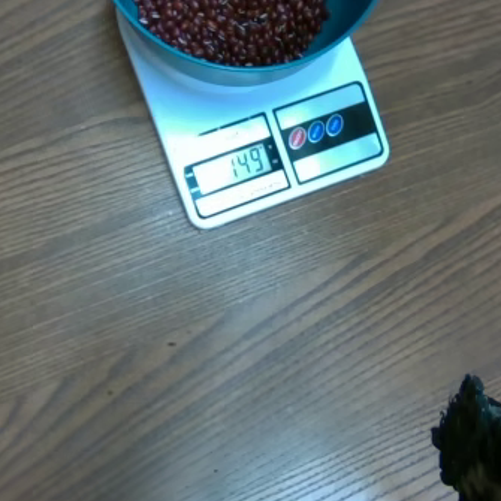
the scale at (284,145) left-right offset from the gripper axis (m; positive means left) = -0.041
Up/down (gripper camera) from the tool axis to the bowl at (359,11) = up
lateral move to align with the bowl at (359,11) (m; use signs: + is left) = -0.076
